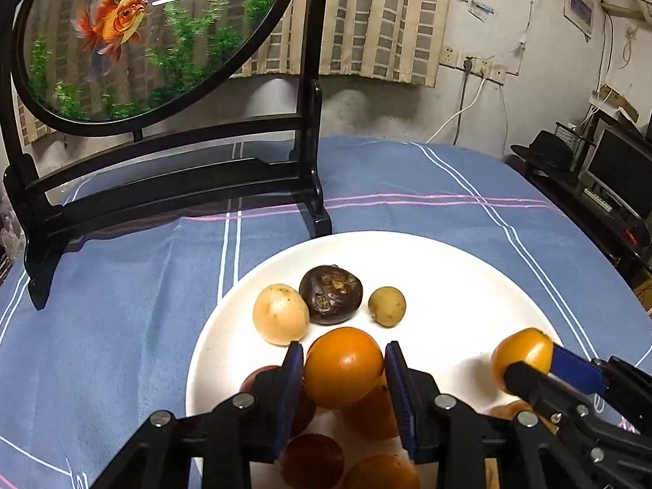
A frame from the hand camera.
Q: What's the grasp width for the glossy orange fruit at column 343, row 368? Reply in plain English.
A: The true width of the glossy orange fruit at column 343, row 368 is 0.040 meters.
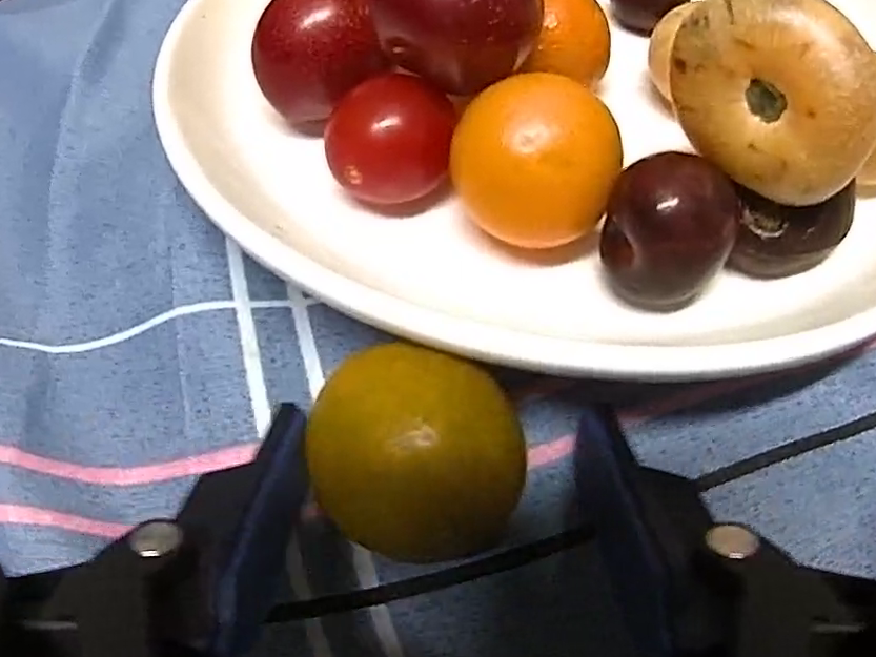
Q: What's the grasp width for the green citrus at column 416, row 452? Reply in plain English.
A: The true width of the green citrus at column 416, row 452 is 0.037 meters.
